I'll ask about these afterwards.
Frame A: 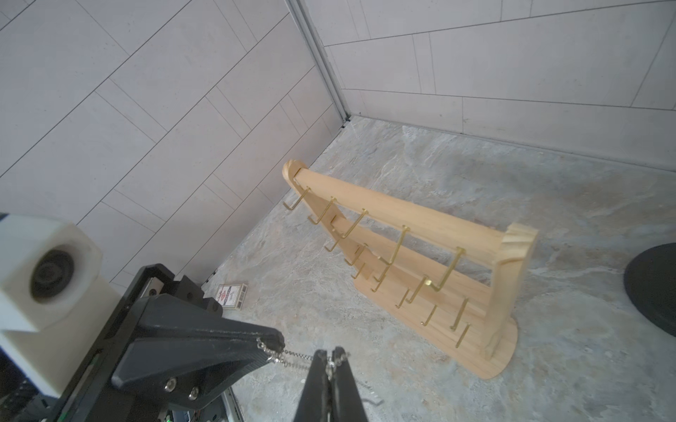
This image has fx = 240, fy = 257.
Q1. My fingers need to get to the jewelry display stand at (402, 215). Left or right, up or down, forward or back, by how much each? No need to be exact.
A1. Right by 2 inches; up by 1 inch; forward by 4 inches

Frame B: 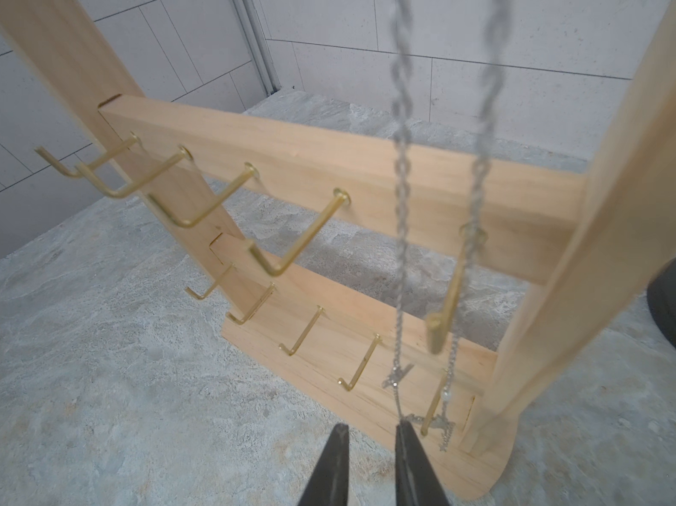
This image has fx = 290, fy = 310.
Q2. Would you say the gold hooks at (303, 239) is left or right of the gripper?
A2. Left

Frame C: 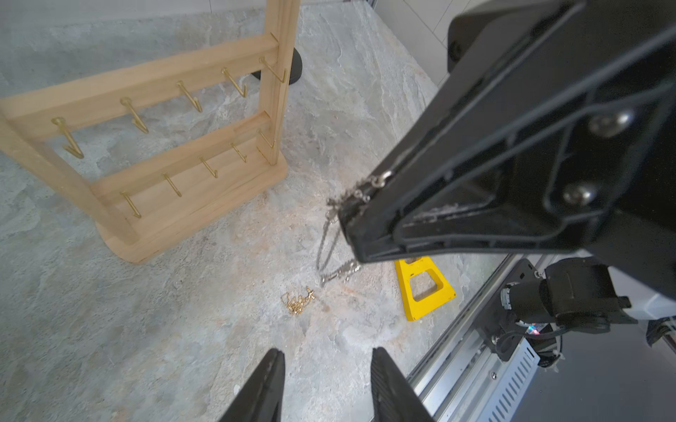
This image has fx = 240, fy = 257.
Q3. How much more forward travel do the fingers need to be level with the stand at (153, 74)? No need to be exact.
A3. Roughly 5 inches

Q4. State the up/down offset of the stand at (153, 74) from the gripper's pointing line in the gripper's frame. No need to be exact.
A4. Up by 4 inches

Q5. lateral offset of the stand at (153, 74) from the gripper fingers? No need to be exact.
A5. Left by 5 inches

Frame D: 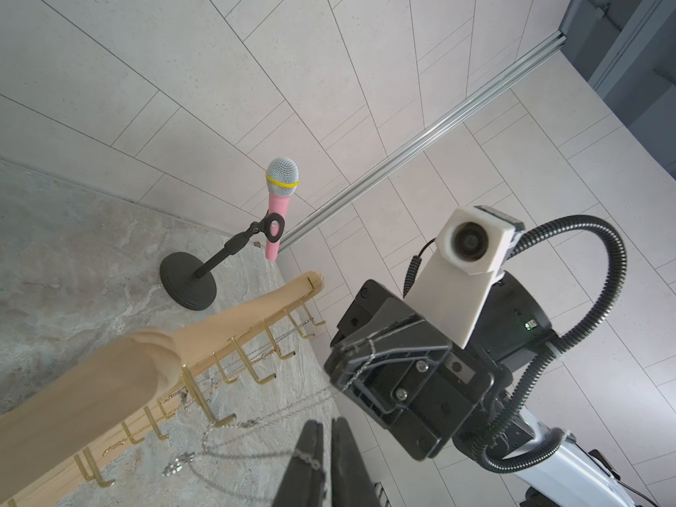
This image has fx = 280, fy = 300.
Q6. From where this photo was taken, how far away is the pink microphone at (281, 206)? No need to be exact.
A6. Roughly 18 inches

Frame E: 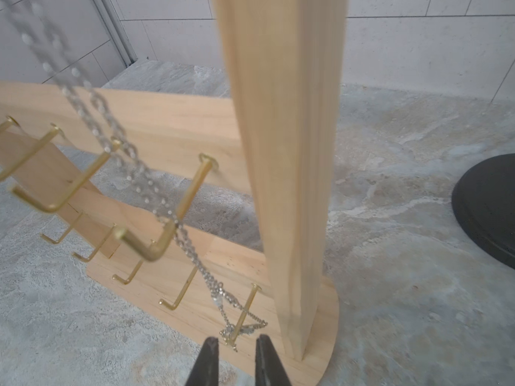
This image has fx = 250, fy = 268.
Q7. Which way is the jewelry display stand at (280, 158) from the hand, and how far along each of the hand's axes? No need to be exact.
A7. Right by 0 inches; up by 3 inches; back by 1 inch

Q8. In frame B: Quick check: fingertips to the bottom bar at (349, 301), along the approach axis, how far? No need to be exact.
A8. Roughly 3 inches

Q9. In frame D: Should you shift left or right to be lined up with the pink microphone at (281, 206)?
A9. Left

